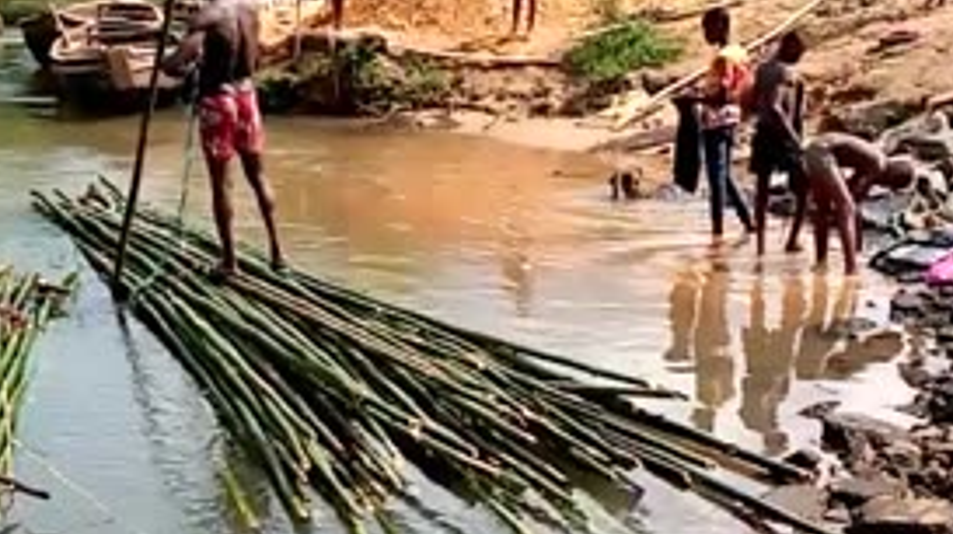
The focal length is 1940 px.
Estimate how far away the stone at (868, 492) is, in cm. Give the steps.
Opposite edges: (829, 493), (900, 488)
Actual size ≈ 26.6 cm
Size in pixels = √((900 - 829)² + (493 - 488)²) = 71 px
Distance = focal length · actual size / size in pixels = 1940 · 26.6 / 71 = 726.8 cm
